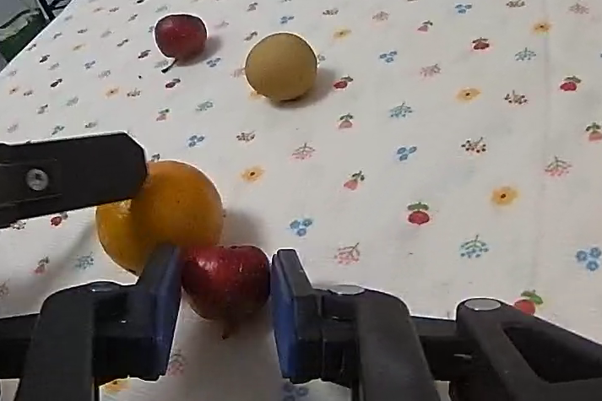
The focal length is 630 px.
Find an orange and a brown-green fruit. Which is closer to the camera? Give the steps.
Orange: pixel (176, 206), depth ≈ 17.6 cm
Brown-green fruit: pixel (279, 65), depth ≈ 23.6 cm
Depths: 17.6 < 23.6
Closer to the camera: orange
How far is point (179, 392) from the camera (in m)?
0.158
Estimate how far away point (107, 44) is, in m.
0.363
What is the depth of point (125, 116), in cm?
28.8
